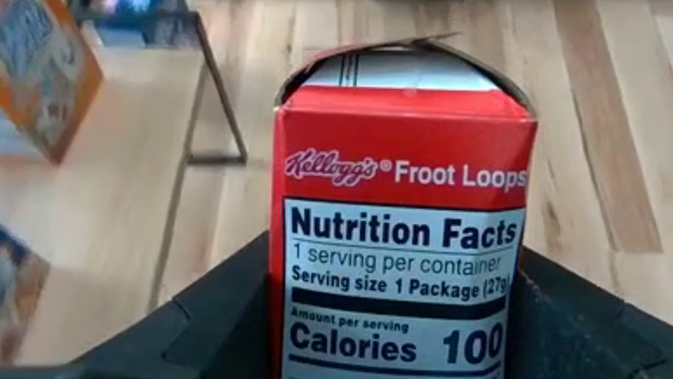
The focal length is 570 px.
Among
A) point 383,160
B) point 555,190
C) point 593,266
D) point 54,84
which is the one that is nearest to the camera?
point 383,160

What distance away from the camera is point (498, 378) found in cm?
8.8

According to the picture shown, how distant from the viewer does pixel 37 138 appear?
1.018ft

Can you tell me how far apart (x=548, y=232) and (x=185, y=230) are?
0.978 ft

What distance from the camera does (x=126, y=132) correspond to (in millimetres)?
344

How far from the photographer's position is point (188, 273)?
45.6 centimetres

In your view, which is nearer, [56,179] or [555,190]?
[56,179]

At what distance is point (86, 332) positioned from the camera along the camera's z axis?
28.5cm

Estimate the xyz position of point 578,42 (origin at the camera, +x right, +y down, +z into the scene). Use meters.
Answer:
(0.239, -0.145, 0.548)

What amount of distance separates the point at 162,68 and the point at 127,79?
0.023m

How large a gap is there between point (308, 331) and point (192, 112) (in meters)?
0.288

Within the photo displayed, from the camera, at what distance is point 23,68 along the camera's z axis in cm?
28.7

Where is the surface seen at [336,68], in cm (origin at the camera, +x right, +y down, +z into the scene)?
(0.0, -1.9, 8.7)

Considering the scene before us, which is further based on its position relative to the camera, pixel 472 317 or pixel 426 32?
pixel 426 32

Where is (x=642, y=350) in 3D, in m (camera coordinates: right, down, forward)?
(0.034, 0.018, 0.063)

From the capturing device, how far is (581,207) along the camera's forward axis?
46.3 centimetres

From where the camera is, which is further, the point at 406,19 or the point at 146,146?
the point at 406,19

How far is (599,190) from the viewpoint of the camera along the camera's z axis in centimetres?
46.9

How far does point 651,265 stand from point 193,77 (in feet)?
1.206

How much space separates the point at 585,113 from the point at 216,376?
51.2 cm

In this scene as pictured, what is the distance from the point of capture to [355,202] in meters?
0.080

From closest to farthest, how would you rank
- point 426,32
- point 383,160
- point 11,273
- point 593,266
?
point 383,160, point 11,273, point 593,266, point 426,32
